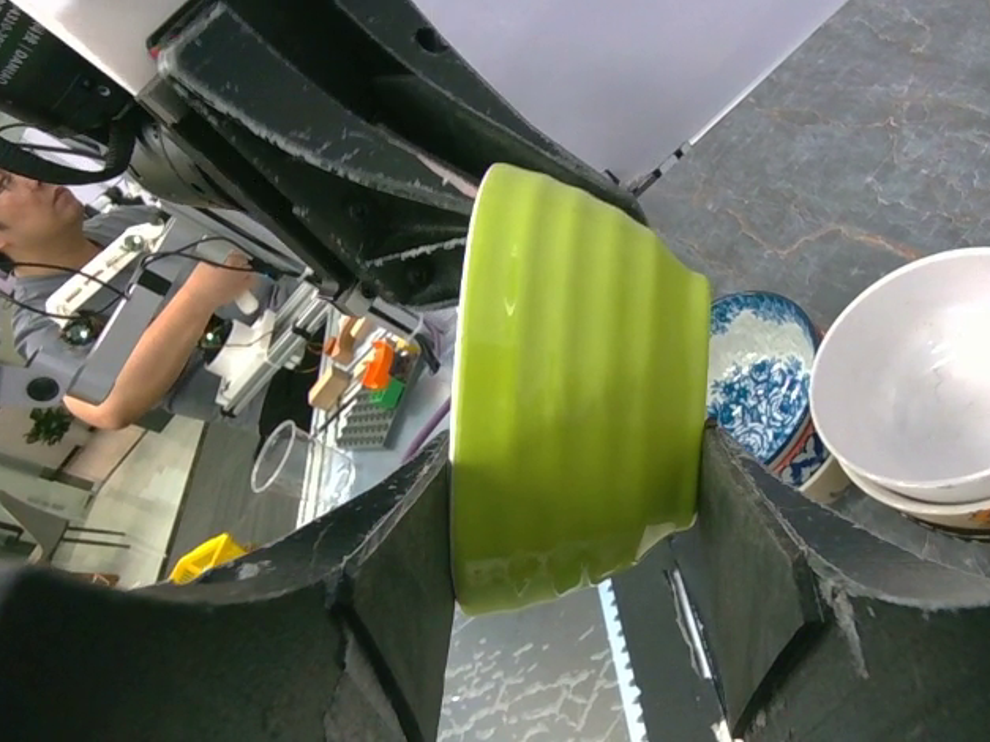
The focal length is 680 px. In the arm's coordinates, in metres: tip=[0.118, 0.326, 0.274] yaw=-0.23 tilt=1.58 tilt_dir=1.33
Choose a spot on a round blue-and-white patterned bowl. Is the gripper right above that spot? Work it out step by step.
Round blue-and-white patterned bowl: pixel (763, 332)
Going straight down, the gripper lands at: (979, 687)
Gap right in the image ≈ -0.033 m
Gap up in the image ≈ 0.182 m
Image right, in the arm's axes = (cos(yaw), sin(yaw)) = (cos(-0.23), sin(-0.23)) = (0.974, -0.228)
Image up, in the arm's axes = (-sin(yaw), cos(yaw)) = (0.228, 0.974)
Move = gap right × image right + gap up × image up = -0.033 × (0.974, -0.228) + 0.182 × (0.228, 0.974) = (0.009, 0.185) m
Target = tip + move = (0.118, 0.326) + (0.009, 0.185) = (0.127, 0.511) m
Distance to move = √(0.009² + 0.185²) = 0.185 m
Lined up (within 0.02 m)? 0.185 ≥ 0.02, so no
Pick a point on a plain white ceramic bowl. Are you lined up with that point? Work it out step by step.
Plain white ceramic bowl: pixel (959, 367)
Going straight down, the gripper lands at: (979, 687)
Gap right in the image ≈ 0.052 m (measured in the arm's xy plane; from this camera angle, the point appears left of the landing spot)
Gap up in the image ≈ 0.117 m
Image right, in the arm's axes = (cos(yaw), sin(yaw)) = (cos(-0.23), sin(-0.23)) = (0.974, -0.228)
Image up, in the arm's axes = (-sin(yaw), cos(yaw)) = (0.228, 0.974)
Move = gap right × image right + gap up × image up = 0.052 × (0.974, -0.228) + 0.117 × (0.228, 0.974) = (0.077, 0.102) m
Target = tip + move = (0.118, 0.326) + (0.077, 0.102) = (0.195, 0.428) m
Distance to move = √(0.077² + 0.102²) = 0.128 m
Lined up (within 0.02 m)? 0.128 ≥ 0.02, so no
